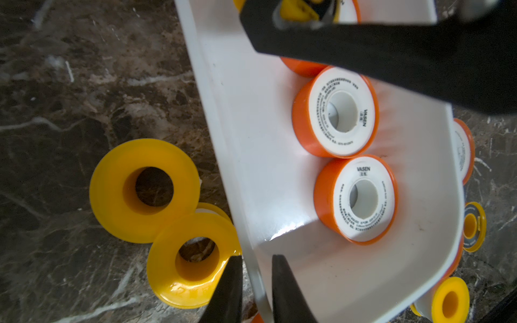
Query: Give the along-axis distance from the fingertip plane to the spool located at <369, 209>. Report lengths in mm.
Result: 63 millimeters
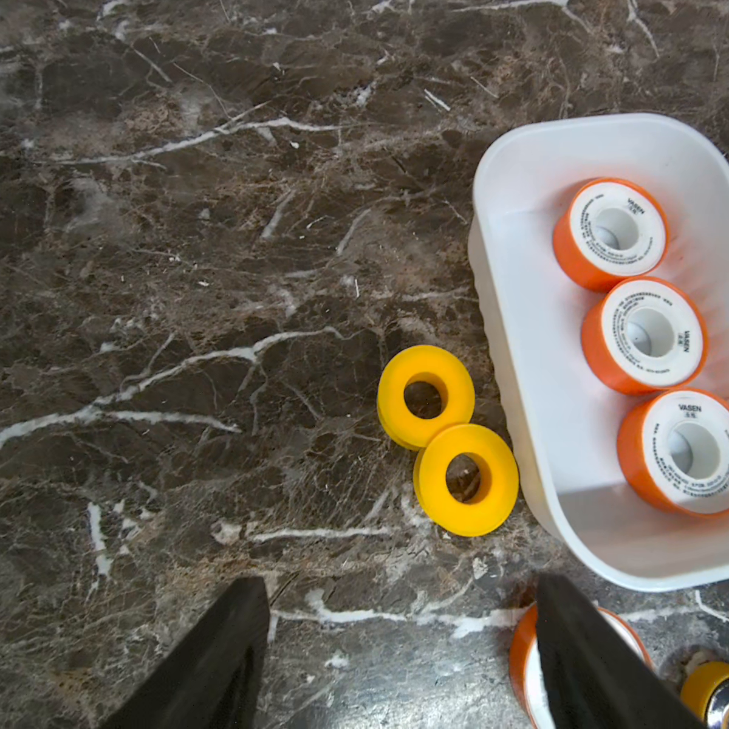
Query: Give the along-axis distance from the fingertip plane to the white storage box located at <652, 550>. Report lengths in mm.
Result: 94 millimeters
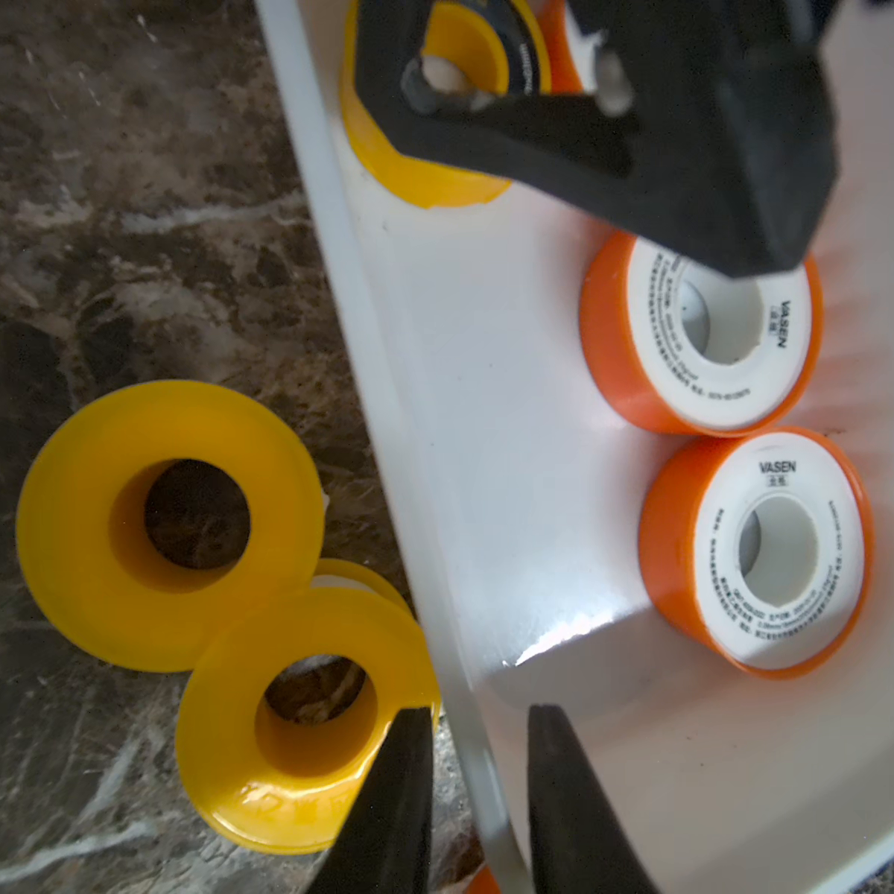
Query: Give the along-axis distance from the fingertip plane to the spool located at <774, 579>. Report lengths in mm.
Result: 65 millimeters
